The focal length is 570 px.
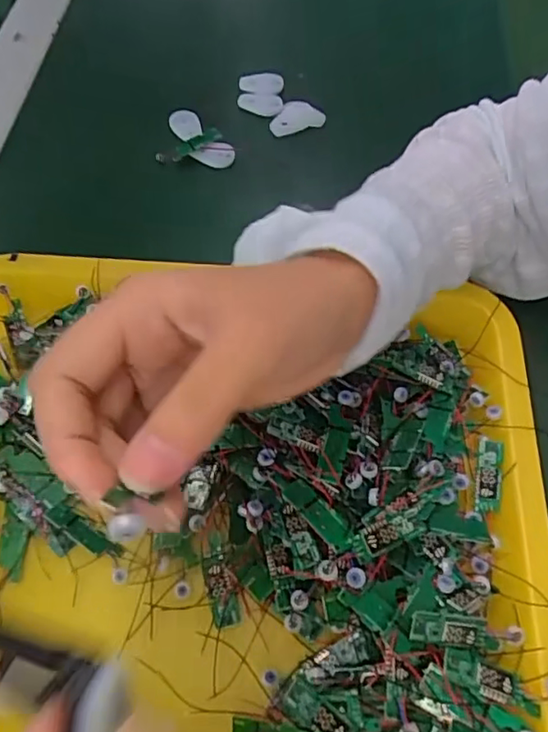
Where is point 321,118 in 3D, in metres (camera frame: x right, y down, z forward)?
(0.038, -0.197, 0.444)

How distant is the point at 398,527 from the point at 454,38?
0.91m

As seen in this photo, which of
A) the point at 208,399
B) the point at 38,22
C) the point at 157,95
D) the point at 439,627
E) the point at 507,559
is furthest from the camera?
the point at 38,22

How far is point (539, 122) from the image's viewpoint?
0.27 metres

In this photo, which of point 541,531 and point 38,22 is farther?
point 38,22

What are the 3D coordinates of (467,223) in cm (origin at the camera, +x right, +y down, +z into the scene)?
(9.4, -6.9, 26.9)

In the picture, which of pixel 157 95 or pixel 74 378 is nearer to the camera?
pixel 74 378

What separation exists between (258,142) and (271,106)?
0.04m

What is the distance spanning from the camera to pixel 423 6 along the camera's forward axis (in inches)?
32.07

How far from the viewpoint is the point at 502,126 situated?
295 millimetres

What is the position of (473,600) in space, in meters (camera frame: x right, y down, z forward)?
(0.090, 0.105, 0.257)

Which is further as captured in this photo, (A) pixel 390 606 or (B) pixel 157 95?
(B) pixel 157 95

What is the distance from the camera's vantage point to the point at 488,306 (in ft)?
1.05

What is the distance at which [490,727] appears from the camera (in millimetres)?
232

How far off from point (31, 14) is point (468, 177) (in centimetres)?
99.7

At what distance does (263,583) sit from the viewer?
27.1 centimetres

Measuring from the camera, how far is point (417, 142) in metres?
0.31

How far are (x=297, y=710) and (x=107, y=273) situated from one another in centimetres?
24.8

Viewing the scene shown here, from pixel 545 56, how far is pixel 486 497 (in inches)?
40.92

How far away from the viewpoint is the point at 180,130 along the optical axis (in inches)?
17.33

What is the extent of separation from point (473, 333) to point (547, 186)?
89 millimetres

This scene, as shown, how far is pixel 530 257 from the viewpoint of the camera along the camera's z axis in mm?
317

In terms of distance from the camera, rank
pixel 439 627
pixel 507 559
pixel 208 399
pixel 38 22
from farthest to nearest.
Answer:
pixel 38 22, pixel 507 559, pixel 439 627, pixel 208 399
